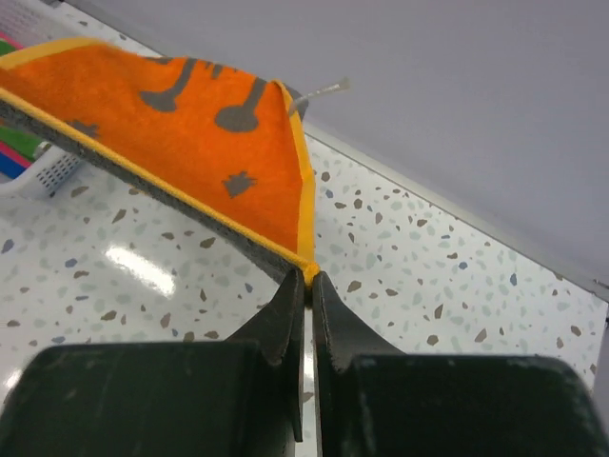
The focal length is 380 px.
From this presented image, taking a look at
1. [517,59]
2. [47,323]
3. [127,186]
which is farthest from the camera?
[127,186]

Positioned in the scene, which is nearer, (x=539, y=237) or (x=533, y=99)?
(x=533, y=99)

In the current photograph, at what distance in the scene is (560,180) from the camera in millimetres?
514

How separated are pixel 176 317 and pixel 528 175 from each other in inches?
21.21

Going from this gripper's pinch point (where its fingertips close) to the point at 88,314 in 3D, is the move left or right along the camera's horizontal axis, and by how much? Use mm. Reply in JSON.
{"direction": "left", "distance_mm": 300}

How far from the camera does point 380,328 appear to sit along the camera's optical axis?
1.810ft

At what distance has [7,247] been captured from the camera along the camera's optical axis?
51.4 cm

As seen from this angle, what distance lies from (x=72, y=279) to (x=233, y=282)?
0.219m

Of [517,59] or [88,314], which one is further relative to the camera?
[88,314]

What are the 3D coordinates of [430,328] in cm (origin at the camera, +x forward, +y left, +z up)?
(56.2, -17.8, -14.2)

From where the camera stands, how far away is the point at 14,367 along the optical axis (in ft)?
1.525

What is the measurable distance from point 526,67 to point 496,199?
246 millimetres

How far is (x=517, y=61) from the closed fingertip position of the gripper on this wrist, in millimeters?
403

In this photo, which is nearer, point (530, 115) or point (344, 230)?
point (530, 115)

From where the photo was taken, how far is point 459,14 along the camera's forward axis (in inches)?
15.67

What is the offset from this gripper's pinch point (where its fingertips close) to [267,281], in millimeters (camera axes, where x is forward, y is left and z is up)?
(402, 64, -51)

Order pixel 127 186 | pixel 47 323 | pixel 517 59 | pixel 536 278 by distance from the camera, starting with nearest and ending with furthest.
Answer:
pixel 517 59 → pixel 47 323 → pixel 127 186 → pixel 536 278

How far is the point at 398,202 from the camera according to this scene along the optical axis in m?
0.633

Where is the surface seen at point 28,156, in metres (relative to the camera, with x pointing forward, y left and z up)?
(0.513, 0.394, 0.108)

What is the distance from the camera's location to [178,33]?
651 mm

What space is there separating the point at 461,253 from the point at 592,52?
32.8 centimetres

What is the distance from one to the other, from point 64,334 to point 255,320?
20.24 inches

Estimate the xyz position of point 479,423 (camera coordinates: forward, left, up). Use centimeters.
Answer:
(3.0, -1.3, -1.5)

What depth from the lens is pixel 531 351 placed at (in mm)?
34

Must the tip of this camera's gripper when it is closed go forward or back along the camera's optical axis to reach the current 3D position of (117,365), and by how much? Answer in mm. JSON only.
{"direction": "back", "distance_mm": 116}

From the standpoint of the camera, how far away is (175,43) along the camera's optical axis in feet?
2.216

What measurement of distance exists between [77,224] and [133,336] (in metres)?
0.188
